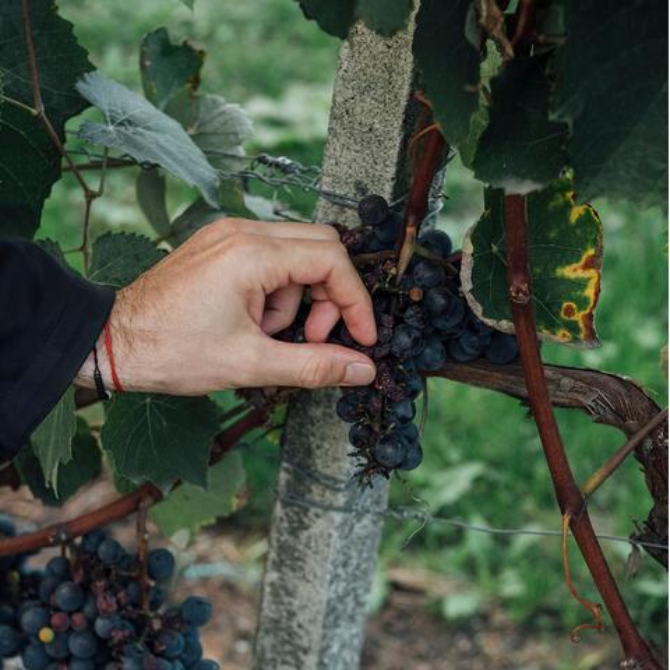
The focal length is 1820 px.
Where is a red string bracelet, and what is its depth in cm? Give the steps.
Position in the image: (112, 359)
Edge pixels: (105, 323), (119, 392)
Size in pixels = √((119 - 105)² + (392 - 323)²) = 70 px
Actual size ≈ 4.8 cm
Depth = focal length × actual size / size in pixels = 1820 × 4.8 / 70 = 124.8 cm
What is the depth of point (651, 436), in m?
1.171
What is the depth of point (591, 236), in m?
1.155
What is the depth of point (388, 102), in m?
1.260
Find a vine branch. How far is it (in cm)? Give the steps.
Position in the image: (552, 430)
Edge pixels: (505, 200), (627, 656)
Size in pixels = √((627 - 505)² + (656 - 200)²) = 472 px
Actual size ≈ 29.4 cm
Depth = focal length × actual size / size in pixels = 1820 × 29.4 / 472 = 113.4 cm
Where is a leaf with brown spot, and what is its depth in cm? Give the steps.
Position in the image: (549, 264)
Edge pixels: (496, 189), (585, 345)
Size in pixels = √((585 - 496)² + (345 - 189)²) = 180 px
Actual size ≈ 11.5 cm
Depth = focal length × actual size / size in pixels = 1820 × 11.5 / 180 = 116.3 cm
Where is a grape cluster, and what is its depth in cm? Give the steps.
Position in the image: (406, 335)
Edge pixels: (387, 475), (401, 215)
Size in pixels = √((401 - 387)² + (475 - 215)²) = 260 px
Actual size ≈ 16.8 cm
Depth = focal length × actual size / size in pixels = 1820 × 16.8 / 260 = 117.6 cm
